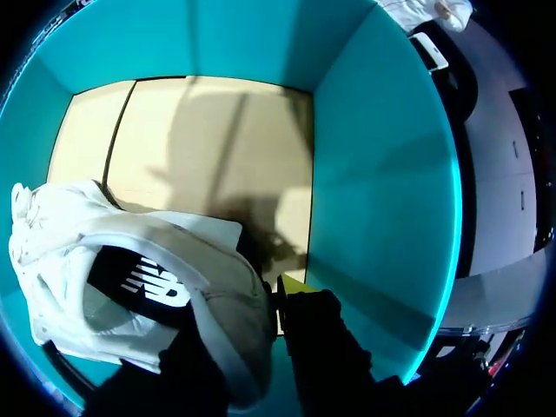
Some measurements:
pixel (x=262, y=233) or pixel (x=336, y=258) in front: pixel (x=336, y=258)
pixel (x=380, y=295) camera depth (inches): 3.0
camera-to-cardboard liner at (x=201, y=140) distance (inches): 6.0
pixel (x=330, y=139) depth (from camera) (inches): 5.7
the cardboard liner at (x=201, y=140) ↔ pixel (x=336, y=258) distance (inches): 6.0
viewer distance to pixel (x=379, y=246) (inches): 3.3
pixel (x=272, y=110) z-depth (inches): 6.7
depth reading for pixel (x=317, y=164) (inches): 6.6
